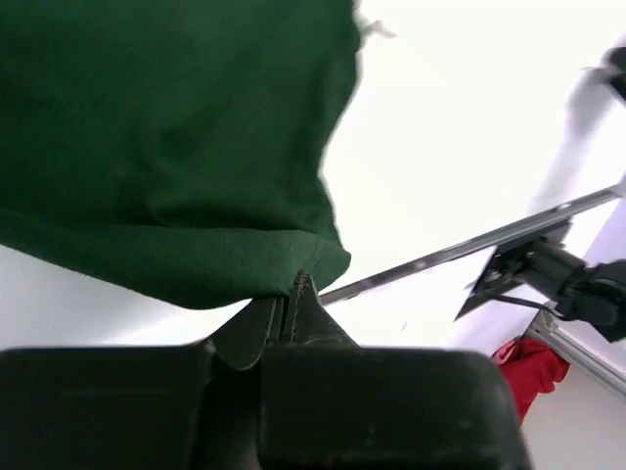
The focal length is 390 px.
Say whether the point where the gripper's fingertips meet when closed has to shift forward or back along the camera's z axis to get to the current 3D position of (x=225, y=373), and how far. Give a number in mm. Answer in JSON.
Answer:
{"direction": "back", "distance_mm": 107}

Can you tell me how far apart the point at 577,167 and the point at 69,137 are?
533mm

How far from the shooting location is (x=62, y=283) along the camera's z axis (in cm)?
17.1

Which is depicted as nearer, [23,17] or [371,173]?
[23,17]

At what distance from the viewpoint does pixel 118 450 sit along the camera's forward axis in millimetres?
30

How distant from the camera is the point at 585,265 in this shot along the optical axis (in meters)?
0.462

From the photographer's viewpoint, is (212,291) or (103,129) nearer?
(103,129)

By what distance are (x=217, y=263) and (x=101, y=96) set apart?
7.8cm

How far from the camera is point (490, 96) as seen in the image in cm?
28.2

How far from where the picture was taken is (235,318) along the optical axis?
0.097 m

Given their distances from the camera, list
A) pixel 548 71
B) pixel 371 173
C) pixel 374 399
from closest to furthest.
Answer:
pixel 374 399, pixel 371 173, pixel 548 71

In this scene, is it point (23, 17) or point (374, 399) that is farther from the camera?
point (23, 17)

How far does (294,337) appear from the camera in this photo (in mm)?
84

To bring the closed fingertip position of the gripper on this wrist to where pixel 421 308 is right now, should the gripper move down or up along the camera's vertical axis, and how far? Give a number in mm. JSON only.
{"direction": "down", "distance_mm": 59}

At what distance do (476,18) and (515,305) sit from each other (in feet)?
1.769

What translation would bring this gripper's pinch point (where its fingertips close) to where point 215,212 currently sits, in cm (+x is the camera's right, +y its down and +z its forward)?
(-3.8, -2.9, 3.6)

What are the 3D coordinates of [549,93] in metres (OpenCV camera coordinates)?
(0.212, -0.126, 0.330)

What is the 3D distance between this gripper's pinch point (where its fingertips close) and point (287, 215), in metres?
0.071

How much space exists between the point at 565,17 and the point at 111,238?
0.344m

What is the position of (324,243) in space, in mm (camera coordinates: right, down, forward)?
(11, 3, 233)

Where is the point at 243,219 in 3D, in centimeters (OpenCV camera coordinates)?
(-3.2, -1.0, 19.6)

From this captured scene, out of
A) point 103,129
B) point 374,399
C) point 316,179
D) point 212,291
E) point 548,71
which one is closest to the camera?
point 374,399

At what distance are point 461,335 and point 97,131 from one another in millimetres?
541

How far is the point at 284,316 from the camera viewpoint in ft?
0.322

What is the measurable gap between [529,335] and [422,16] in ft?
2.560

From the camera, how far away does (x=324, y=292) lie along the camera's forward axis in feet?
0.965

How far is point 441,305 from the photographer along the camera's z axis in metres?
0.443
